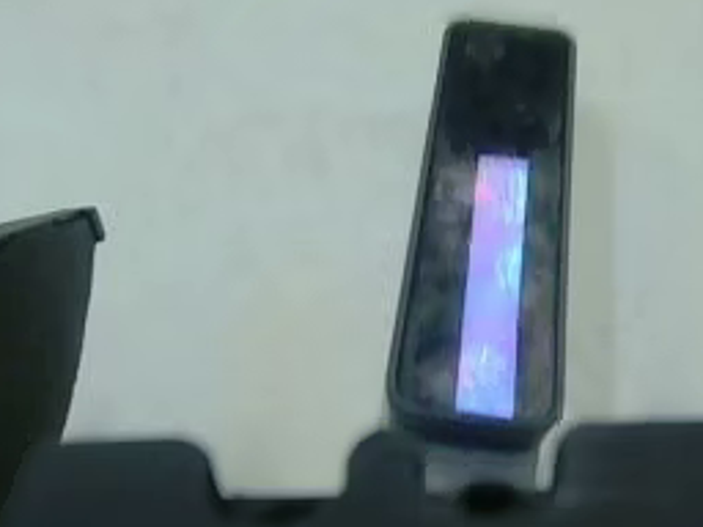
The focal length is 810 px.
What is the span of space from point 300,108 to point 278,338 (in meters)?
0.057

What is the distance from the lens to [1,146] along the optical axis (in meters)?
0.173

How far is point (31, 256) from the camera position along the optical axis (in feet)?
0.330

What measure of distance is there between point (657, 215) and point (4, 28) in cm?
15.2

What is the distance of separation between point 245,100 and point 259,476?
0.085 meters

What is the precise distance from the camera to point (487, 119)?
0.154 meters

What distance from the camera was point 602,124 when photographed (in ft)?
0.573

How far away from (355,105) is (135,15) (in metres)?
0.060

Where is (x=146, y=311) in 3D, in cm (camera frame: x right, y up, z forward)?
(-3.7, -0.9, 15.1)

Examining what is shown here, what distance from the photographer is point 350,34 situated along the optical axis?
19.2 centimetres

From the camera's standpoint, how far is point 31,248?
0.101 m

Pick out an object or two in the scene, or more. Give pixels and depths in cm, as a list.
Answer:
- purple-blue screen (484, 262): 13.9 cm

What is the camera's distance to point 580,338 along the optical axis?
0.480 ft

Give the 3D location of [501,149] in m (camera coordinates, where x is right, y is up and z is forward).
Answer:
(0.028, 0.021, 0.150)

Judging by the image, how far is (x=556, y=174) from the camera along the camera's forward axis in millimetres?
147
